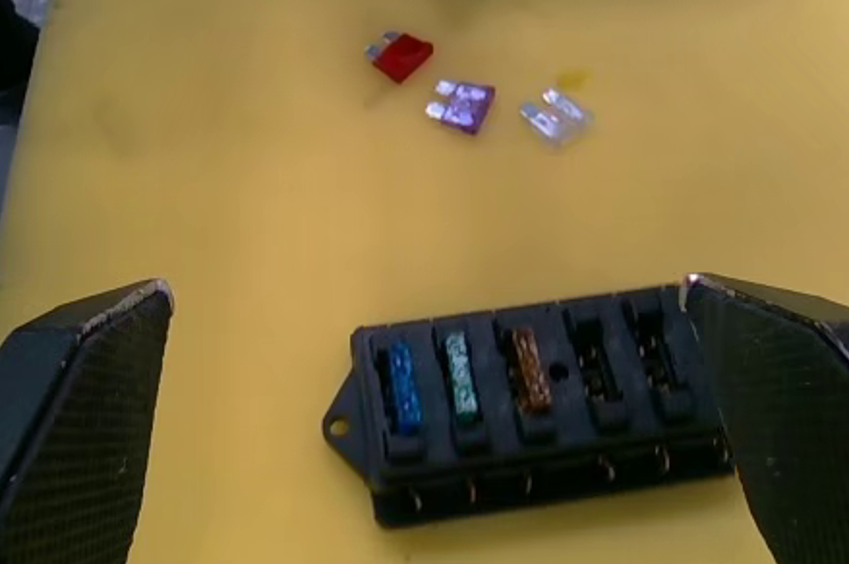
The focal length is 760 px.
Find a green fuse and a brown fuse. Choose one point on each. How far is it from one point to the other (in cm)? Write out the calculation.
Green fuse: pixel (455, 342), depth ≈ 17.5 cm
Brown fuse: pixel (532, 394), depth ≈ 17.0 cm
Difference in the image plane ≈ 2.0 cm
Depth difference = 17.5 − 17.0 = 0.5 cm
Distance = √(difference in the image plane² + depth difference²) = √(2.0² + 0.5²) = 2.1 cm
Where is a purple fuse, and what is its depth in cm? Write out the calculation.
Location: (465, 105)
Edges: (436, 91), (485, 113)
Apparent size = √((485 − 436)² + (113 − 91)²) = 54 px
Actual size ≈ 1.8 cm
Depth = focal length × actual size ÷ apparent size = 760 × 1.8 ÷ 54 = 25.3 cm
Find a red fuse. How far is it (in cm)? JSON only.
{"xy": [399, 53], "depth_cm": 25.5}
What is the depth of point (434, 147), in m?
0.240
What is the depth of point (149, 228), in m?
0.227
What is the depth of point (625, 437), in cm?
16.9
